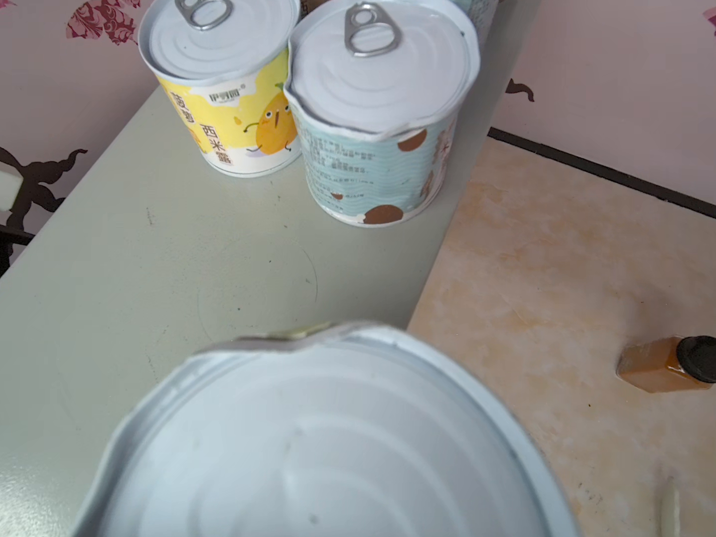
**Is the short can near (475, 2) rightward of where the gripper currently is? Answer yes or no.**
yes

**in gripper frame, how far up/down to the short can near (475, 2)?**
115 millimeters up

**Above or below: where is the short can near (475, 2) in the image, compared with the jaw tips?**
above

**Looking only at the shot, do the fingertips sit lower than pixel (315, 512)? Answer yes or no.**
no

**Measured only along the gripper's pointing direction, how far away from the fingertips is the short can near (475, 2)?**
119 millimeters

